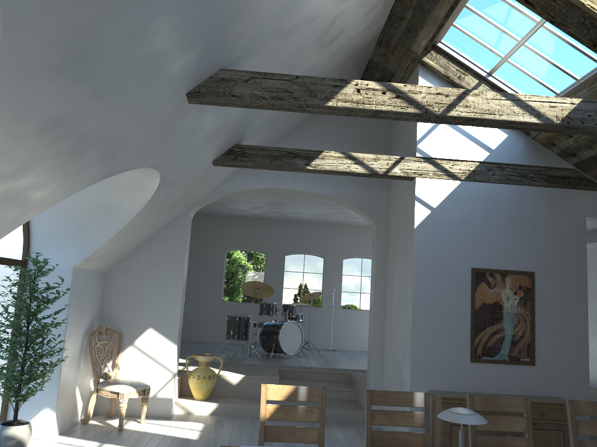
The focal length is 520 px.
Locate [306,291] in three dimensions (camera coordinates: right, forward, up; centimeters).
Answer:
(19, 1222, -161)

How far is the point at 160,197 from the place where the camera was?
570 cm

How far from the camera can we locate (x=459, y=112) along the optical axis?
4.03m

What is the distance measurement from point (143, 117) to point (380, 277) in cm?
428

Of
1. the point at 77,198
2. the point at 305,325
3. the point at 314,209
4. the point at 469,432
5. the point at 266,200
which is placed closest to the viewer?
the point at 469,432

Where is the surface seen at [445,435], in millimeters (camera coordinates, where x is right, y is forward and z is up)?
(1500, 5269, -2166)

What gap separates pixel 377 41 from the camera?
6.30 meters

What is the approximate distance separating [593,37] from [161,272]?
5478 mm

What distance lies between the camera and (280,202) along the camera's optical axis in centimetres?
1009

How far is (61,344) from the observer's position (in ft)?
18.3

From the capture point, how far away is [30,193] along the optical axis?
3.58 metres

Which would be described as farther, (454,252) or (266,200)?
(266,200)

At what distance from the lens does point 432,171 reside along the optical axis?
6034 mm

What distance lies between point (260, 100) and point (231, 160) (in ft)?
6.59

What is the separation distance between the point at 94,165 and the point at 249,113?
1924mm

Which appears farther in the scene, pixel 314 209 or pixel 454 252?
pixel 314 209

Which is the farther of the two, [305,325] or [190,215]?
[305,325]

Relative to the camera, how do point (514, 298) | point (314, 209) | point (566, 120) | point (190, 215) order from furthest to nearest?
point (314, 209), point (190, 215), point (514, 298), point (566, 120)

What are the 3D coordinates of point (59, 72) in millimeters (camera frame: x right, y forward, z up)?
(-1240, 2680, 784)

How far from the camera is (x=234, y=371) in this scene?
7.84 m

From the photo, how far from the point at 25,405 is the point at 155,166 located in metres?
2.99

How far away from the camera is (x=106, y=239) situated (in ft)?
18.7

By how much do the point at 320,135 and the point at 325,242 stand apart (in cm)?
529
